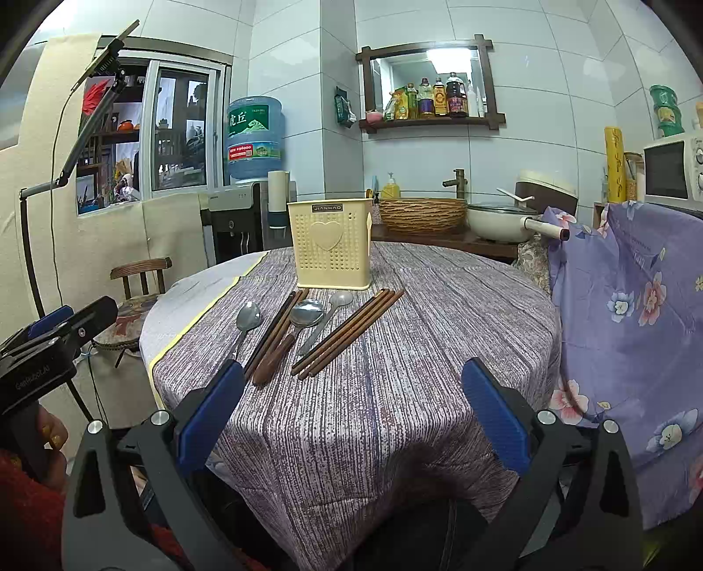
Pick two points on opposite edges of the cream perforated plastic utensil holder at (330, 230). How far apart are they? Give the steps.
True span ≈ 13.3 cm
Edge pixels: (293, 244), (369, 244)
Span in pixels = 369 − 293 = 76 px
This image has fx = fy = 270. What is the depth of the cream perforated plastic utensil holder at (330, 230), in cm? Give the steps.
Depth = focal length × true span / span in pixels = 270 × 13.3 / 76 = 47.2 cm
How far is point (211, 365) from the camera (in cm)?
25.4
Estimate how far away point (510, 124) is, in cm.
98.9
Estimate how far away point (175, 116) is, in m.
0.907
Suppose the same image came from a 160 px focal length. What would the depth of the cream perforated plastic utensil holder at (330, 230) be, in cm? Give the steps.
Depth = focal length × true span / span in pixels = 160 × 13.3 / 76 = 28.0 cm
